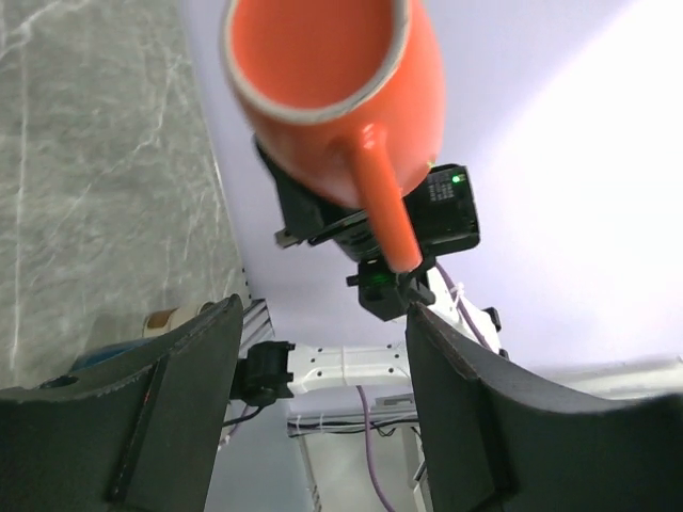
**how far to the orange-red cup from the fingertips
In centimetres, please.**
8 cm

